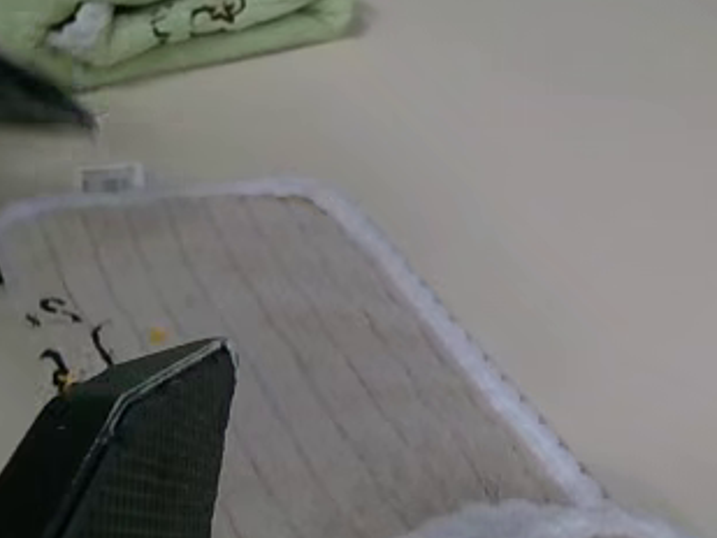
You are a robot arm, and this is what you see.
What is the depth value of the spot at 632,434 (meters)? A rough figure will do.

Around 0.25 meters

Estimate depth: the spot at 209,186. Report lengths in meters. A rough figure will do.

Around 0.34 meters

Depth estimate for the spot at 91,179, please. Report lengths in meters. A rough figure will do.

Around 0.35 meters

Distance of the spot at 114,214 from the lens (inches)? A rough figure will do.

Around 13 inches

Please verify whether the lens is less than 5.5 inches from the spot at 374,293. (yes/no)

No

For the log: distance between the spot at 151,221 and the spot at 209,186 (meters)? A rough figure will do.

Around 0.03 meters

